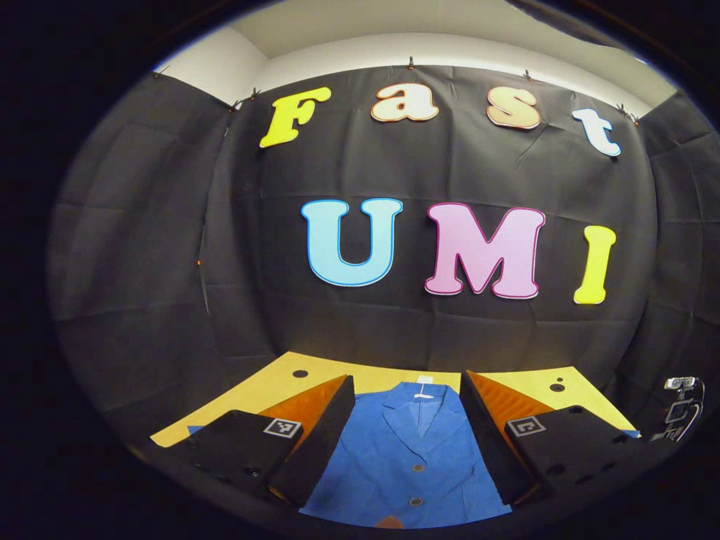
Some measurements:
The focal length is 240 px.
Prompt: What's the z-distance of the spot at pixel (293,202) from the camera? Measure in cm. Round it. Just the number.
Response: 81

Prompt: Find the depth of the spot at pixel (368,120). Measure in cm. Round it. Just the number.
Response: 72

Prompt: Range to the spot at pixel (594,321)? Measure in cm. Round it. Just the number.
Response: 53

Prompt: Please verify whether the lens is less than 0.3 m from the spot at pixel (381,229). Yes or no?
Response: No.

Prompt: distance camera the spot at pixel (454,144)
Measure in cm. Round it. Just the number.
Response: 63

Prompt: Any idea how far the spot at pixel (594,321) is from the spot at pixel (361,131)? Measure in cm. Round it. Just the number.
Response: 115

